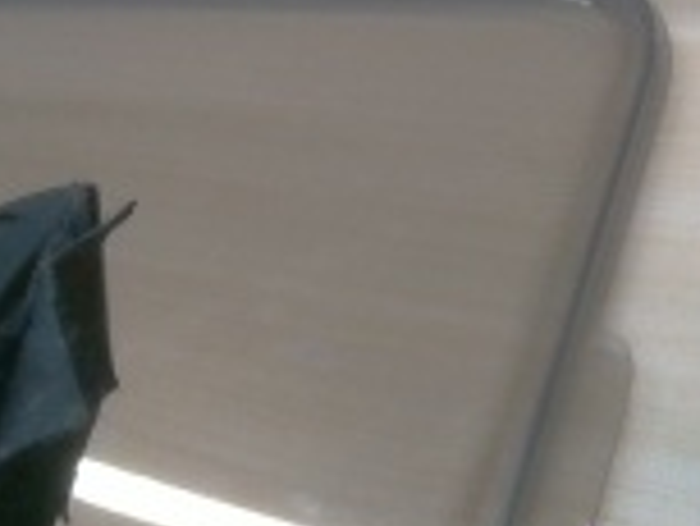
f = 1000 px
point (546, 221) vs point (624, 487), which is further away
point (546, 221)

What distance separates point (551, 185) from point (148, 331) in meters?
0.086 m

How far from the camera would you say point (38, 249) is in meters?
0.084 m

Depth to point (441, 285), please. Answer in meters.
0.192 m

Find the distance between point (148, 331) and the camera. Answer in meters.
0.203 m

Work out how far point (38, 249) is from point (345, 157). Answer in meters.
0.139 m

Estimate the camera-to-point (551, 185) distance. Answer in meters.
0.200 m

